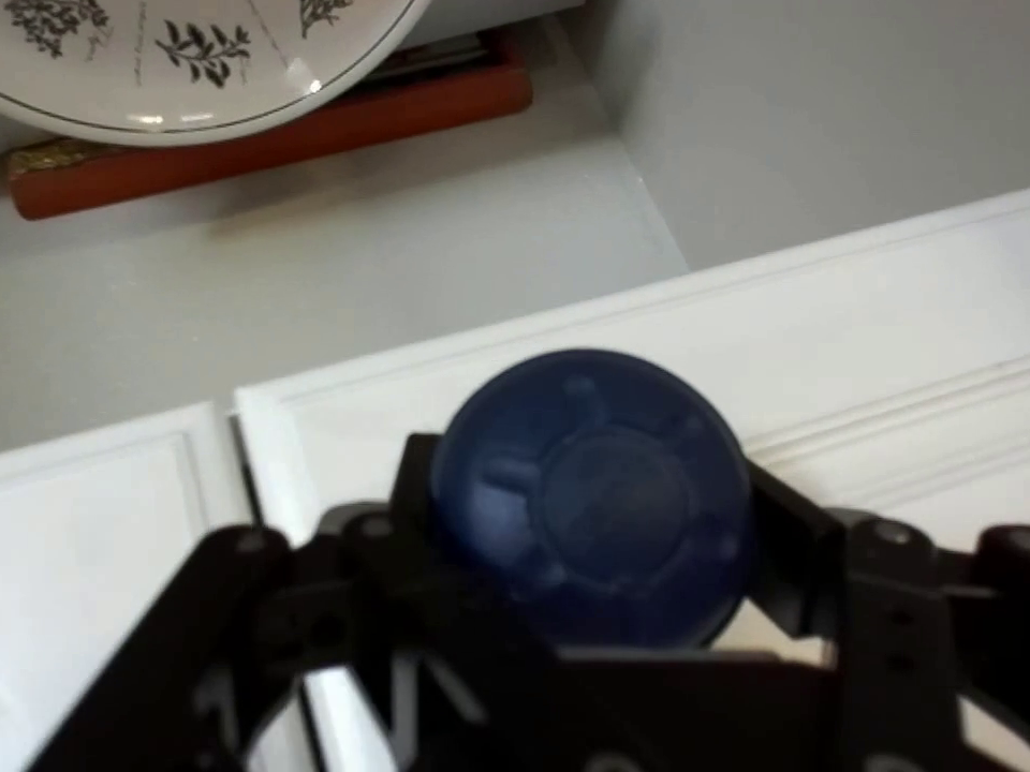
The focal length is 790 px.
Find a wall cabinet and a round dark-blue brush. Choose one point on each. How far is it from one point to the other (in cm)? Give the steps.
Wall cabinet: pixel (895, 291), depth ≈ 24.8 cm
Round dark-blue brush: pixel (585, 414), depth ≈ 13.3 cm
Gap in the image plane ≈ 12.6 cm
Depth gap = 24.8 − 13.3 = 11.5 cm
Straight-line distance = √(gap in the image plane² + depth gap²) = √(12.6² + 11.5²) = 17.1 cm
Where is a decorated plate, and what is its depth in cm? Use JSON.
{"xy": [196, 95], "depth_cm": 53.9}
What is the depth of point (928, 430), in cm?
22.7
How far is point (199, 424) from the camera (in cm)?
21.7
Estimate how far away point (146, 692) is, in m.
0.086
